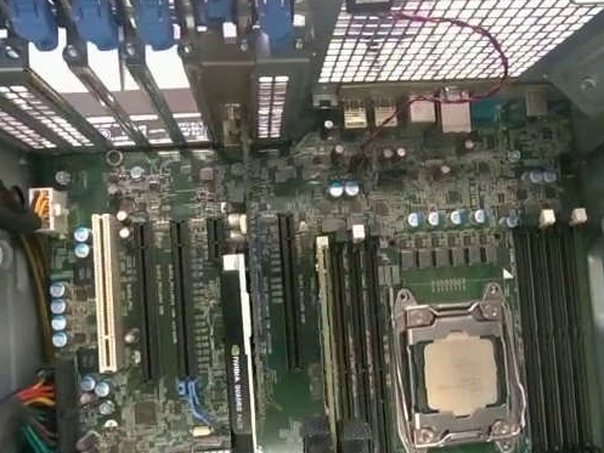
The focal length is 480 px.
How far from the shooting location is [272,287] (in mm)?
280

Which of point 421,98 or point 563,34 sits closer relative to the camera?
point 563,34

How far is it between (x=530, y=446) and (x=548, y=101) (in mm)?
215

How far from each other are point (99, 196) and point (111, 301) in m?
0.063

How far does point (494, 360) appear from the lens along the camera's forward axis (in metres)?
0.279

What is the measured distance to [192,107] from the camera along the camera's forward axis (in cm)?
22.7

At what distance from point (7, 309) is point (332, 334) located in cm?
17.0

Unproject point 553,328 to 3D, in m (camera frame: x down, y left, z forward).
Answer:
(0.063, -0.154, 0.290)

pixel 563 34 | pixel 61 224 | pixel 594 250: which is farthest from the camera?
pixel 594 250

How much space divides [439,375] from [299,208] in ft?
0.418

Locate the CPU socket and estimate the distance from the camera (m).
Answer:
(458, 375), 0.276 m

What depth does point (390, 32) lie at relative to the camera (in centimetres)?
20.7

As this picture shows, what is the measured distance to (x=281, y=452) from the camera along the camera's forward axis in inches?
10.61

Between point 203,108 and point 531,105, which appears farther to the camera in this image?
point 531,105

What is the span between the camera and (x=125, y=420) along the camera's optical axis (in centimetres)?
26.4

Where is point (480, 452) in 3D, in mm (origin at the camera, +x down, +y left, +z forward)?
(135, -107, 278)

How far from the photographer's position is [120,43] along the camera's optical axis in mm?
174

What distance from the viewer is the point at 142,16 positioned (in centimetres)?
16.5

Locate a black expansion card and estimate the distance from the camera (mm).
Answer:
[238,358], 207 mm
